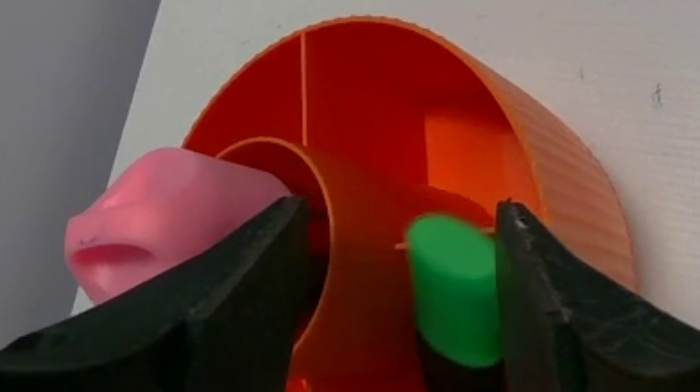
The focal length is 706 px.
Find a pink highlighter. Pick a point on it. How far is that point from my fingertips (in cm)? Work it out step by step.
Where the fingertips would meet: at (397, 214), depth ~ 14.9 cm
Pink highlighter: at (158, 219), depth ~ 14.7 cm
Forward = object depth - fingertip depth = 14.7 - 14.9 = -0.2 cm
Right of the fingertips ~ -5.0 cm
Down from the fingertips ~ 0.1 cm
Straight-line distance = sqrt(forward**2 + right**2 + down**2) = sqrt((-0.2)**2 + (-5.0)**2 + 0.1**2) = 5.0 cm
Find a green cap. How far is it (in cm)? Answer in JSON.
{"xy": [455, 287], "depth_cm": 17.1}
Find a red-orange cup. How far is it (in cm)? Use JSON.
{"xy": [561, 165], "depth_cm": 19.3}
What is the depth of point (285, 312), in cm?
13.1
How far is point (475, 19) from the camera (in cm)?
30.5
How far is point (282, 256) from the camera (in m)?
0.129
